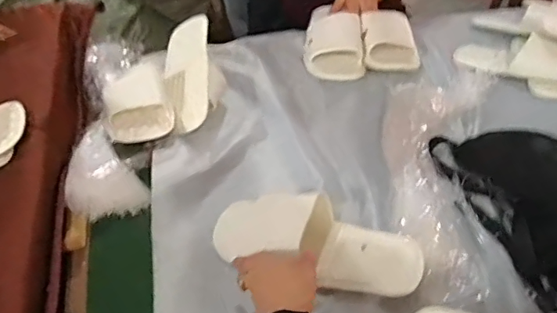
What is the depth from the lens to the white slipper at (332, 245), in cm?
62.9
